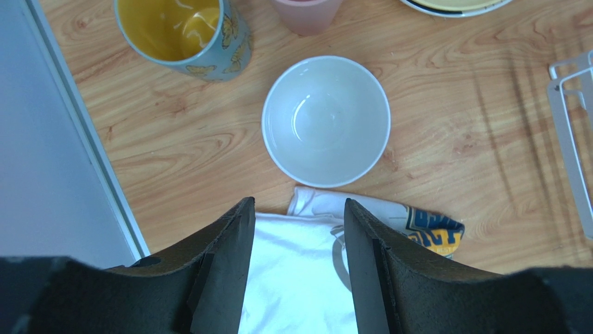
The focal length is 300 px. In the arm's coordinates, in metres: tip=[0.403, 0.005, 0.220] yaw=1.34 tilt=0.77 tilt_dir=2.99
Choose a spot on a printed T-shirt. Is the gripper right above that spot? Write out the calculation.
Printed T-shirt: pixel (313, 278)
Going straight down, the gripper lands at: (312, 171)
Error right in the image: about 0.003 m
Error up in the image: about -0.125 m
Image right, in the arm's axes = (cos(yaw), sin(yaw)) = (cos(1.34), sin(1.34)) = (0.229, 0.973)
Image up, in the arm's axes = (-sin(yaw), cos(yaw)) = (-0.973, 0.229)
Move = error right * image right + error up * image up = 0.003 * (0.229, 0.973) + (-0.125) * (-0.973, 0.229) = (0.122, -0.026) m
New position = tip + move = (0.403, 0.005) + (0.122, -0.026) = (0.525, -0.021) m
Length of the move = sqrt(0.122^2 + (-0.026)^2) = 0.125 m
Lined up (within 0.02 m)? 0.125 >= 0.02, so no
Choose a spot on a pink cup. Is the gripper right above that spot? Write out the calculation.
Pink cup: pixel (306, 14)
Going straight down, the gripper lands at: (312, 171)
Error right in the image: about -0.003 m
Error up in the image: about 0.131 m
Image right, in the arm's axes = (cos(yaw), sin(yaw)) = (cos(1.34), sin(1.34)) = (0.229, 0.973)
Image up, in the arm's axes = (-sin(yaw), cos(yaw)) = (-0.973, 0.229)
Move = error right * image right + error up * image up = -0.003 * (0.229, 0.973) + 0.131 * (-0.973, 0.229) = (-0.128, 0.027) m
New position = tip + move = (0.403, 0.005) + (-0.128, 0.027) = (0.275, 0.032) m
Length of the move = sqrt((-0.128)^2 + 0.027^2) = 0.131 m
Lined up (within 0.02 m)? 0.131 >= 0.02, so no
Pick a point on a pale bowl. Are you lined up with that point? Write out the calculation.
Pale bowl: pixel (325, 121)
Going straight down, the gripper lands at: (312, 171)
Error right in the image: about 0.013 m
Error up in the image: about 0.052 m
Image right, in the arm's axes = (cos(yaw), sin(yaw)) = (cos(1.34), sin(1.34)) = (0.229, 0.973)
Image up, in the arm's axes = (-sin(yaw), cos(yaw)) = (-0.973, 0.229)
Move = error right * image right + error up * image up = 0.013 * (0.229, 0.973) + 0.052 * (-0.973, 0.229) = (-0.048, 0.025) m
New position = tip + move = (0.403, 0.005) + (-0.048, 0.025) = (0.355, 0.030) m
Length of the move = sqrt((-0.048)^2 + 0.025^2) = 0.054 m
Lined up (within 0.02 m)? 0.054 >= 0.02, so no
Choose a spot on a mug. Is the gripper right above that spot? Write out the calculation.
Mug: pixel (184, 35)
Going straight down, the gripper lands at: (312, 171)
Error right in the image: about -0.145 m
Error up in the image: about 0.148 m
Image right, in the arm's axes = (cos(yaw), sin(yaw)) = (cos(1.34), sin(1.34)) = (0.229, 0.973)
Image up, in the arm's axes = (-sin(yaw), cos(yaw)) = (-0.973, 0.229)
Move = error right * image right + error up * image up = -0.145 * (0.229, 0.973) + 0.148 * (-0.973, 0.229) = (-0.177, -0.107) m
New position = tip + move = (0.403, 0.005) + (-0.177, -0.107) = (0.226, -0.102) m
Length of the move = sqrt((-0.177)^2 + (-0.107)^2) = 0.207 m
Lined up (within 0.02 m)? 0.207 >= 0.02, so no
